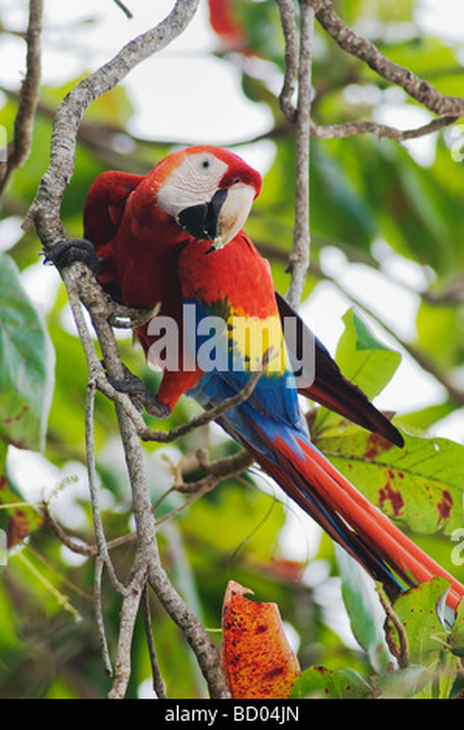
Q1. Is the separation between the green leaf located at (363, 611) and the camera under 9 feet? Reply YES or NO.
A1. YES

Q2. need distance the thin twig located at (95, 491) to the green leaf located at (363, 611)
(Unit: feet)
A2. 1.4

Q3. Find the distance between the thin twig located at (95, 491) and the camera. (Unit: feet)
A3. 3.8

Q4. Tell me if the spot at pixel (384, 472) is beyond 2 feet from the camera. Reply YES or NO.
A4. YES

